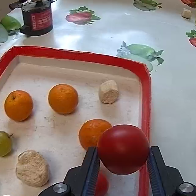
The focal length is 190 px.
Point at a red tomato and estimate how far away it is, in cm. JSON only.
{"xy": [123, 152], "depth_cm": 10.7}
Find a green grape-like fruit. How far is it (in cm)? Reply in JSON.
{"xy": [0, 143], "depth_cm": 16.1}
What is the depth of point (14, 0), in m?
1.271
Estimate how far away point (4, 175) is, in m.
0.160
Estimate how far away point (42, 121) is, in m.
0.207
